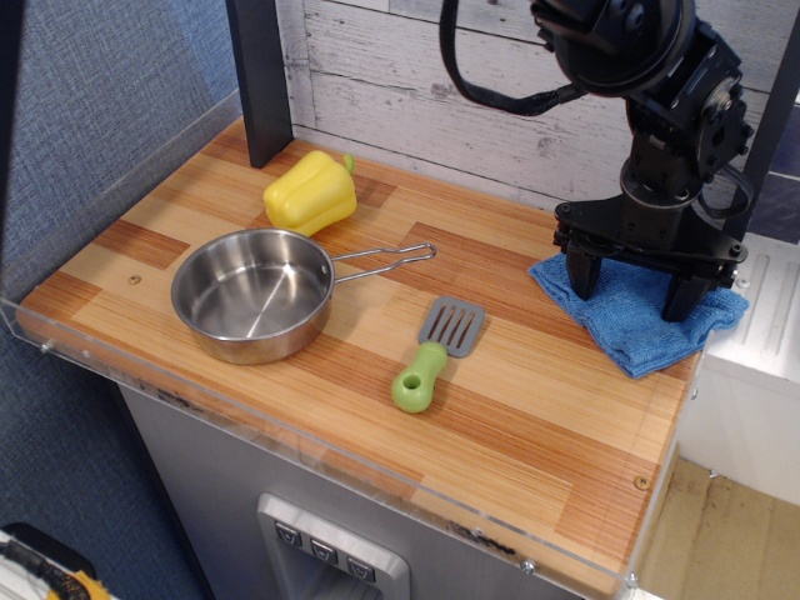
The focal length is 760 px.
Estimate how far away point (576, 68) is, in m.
0.28
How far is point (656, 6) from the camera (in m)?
0.25
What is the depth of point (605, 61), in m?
0.24
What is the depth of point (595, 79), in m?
0.27
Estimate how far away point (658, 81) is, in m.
0.26
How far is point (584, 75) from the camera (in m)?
0.27
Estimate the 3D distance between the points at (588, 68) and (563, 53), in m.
0.01
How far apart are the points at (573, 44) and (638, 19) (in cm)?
2.2
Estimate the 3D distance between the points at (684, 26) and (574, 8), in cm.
5.8
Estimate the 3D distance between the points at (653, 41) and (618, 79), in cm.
1.8
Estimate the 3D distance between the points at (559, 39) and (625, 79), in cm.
2.8
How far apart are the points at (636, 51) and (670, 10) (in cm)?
1.8
